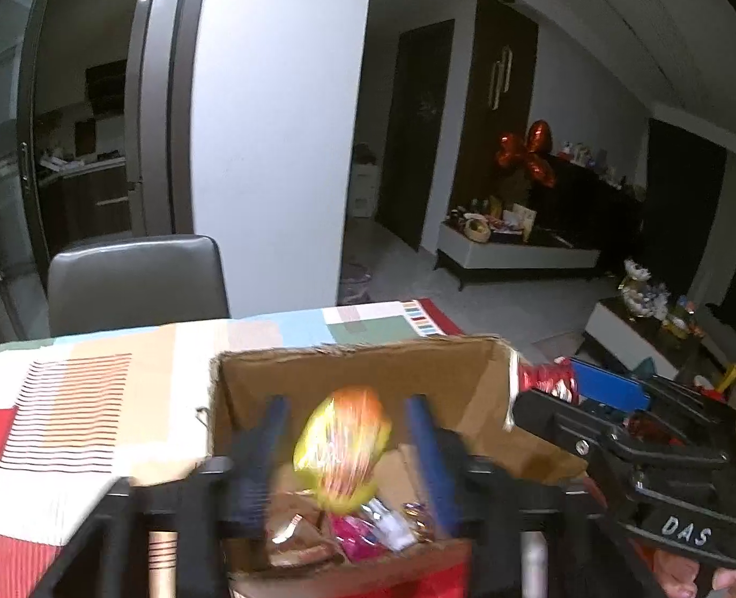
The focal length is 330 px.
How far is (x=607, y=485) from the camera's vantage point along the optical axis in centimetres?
7.6

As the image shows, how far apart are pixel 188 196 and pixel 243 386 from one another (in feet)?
3.531

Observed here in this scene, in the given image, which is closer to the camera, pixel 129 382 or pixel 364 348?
pixel 364 348

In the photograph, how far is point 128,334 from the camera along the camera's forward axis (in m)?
0.412

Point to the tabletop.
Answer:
(57,394)

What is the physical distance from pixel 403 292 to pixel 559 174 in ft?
6.081

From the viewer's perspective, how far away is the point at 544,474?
0.209 m

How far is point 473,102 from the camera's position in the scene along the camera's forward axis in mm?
2001

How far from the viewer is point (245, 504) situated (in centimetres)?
6.4

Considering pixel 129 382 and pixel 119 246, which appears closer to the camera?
pixel 129 382

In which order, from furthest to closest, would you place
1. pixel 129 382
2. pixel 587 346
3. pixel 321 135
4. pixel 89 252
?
pixel 587 346 → pixel 321 135 → pixel 89 252 → pixel 129 382

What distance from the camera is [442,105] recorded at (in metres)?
2.269

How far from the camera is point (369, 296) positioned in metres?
2.108

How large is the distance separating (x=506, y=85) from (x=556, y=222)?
1372mm

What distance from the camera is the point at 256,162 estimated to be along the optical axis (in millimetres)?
1069

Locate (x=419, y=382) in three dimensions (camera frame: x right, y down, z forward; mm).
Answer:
(44, 70, 268)

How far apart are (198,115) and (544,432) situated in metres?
1.222

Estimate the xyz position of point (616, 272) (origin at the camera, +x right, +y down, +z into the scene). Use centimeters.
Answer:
(319.0, -39.6, 334.6)
